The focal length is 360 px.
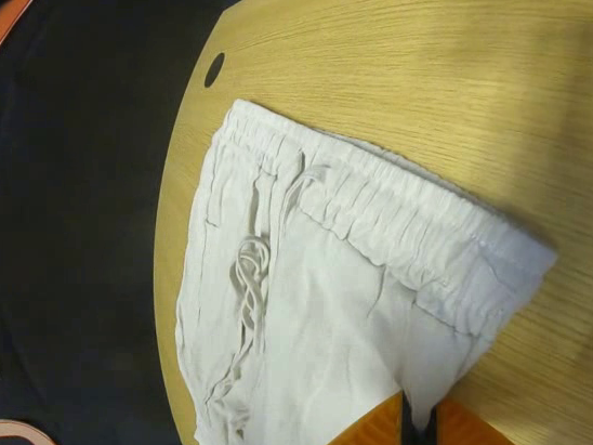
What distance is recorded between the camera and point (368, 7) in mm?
200

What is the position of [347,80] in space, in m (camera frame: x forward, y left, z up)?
(0.202, -0.026, 0.102)

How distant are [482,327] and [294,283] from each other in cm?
12.0

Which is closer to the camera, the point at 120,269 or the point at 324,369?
the point at 324,369

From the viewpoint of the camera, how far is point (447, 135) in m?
0.14

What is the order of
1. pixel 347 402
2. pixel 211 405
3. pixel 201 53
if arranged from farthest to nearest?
pixel 201 53 > pixel 211 405 > pixel 347 402

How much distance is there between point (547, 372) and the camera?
94 mm

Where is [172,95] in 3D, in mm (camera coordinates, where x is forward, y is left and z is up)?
(541, 231, 242)

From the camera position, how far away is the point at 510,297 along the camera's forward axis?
0.11 metres

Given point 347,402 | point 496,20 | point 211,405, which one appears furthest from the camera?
point 211,405

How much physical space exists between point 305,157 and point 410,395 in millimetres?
164

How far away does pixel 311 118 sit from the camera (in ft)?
0.75

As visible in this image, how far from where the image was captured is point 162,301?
1.822ft

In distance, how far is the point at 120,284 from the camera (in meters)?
0.57

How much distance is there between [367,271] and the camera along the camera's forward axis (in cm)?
16.3

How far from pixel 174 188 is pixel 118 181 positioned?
12.7 centimetres

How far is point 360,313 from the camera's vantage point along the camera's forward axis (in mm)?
163

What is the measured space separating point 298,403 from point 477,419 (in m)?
0.14

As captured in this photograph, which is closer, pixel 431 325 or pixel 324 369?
pixel 431 325

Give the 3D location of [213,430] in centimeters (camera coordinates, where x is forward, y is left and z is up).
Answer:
(35.9, 12.9, -28.2)

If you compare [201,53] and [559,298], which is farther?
[201,53]

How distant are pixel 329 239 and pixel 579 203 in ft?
0.41

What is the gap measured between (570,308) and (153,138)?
0.61 m
